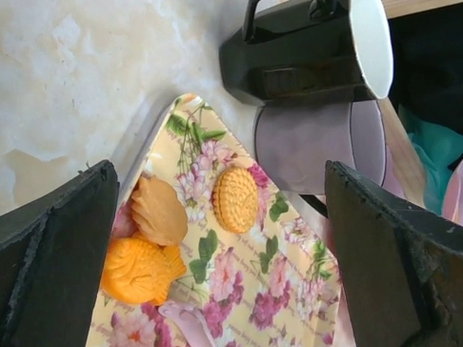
Query: Assuming the lens faces south, is the biscuit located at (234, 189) east or west of the orange snack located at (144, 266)?
Result: west
Query: If pixel rows were numbered from the bottom of the photo upward, which of the black mug or the orange snack would sit on a lower-numbered row?
Result: the orange snack
Query: Looking from the camera, where would a wedge on the orange snack stop it from drifting sideways into the black mug, left or right?
Result: right
Query: As the wrist camera sees it, which direction, left or right, brings the gripper toward contact with the black mug?
Result: right
